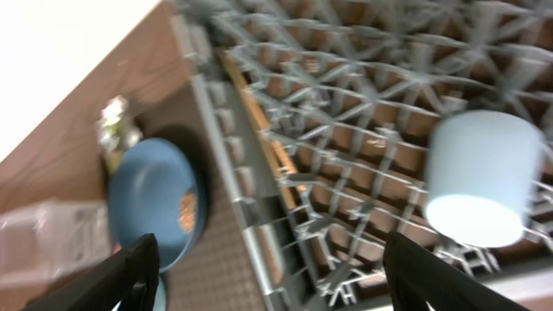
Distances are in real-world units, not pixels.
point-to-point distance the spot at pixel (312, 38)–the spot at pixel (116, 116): 36.3 centimeters
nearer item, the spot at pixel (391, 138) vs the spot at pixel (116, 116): the spot at pixel (391, 138)
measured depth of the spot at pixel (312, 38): 36.2 centimeters
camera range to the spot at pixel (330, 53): 34.3 centimeters
